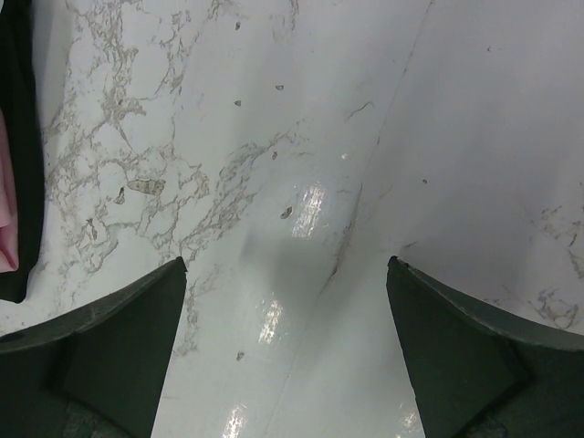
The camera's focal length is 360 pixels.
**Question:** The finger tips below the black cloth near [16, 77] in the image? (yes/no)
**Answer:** Yes.

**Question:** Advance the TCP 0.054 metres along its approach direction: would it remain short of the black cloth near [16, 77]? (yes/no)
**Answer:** yes

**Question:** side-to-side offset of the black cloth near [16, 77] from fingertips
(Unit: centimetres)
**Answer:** 17.0 centimetres to the left, roughly.

